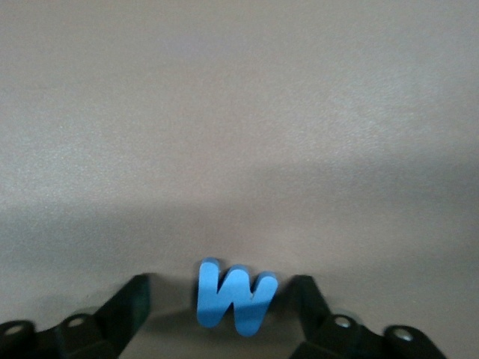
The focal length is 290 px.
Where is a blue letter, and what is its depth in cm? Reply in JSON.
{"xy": [250, 306], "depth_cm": 14.0}
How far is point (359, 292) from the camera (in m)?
0.15
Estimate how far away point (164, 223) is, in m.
0.15
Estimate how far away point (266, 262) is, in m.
0.15
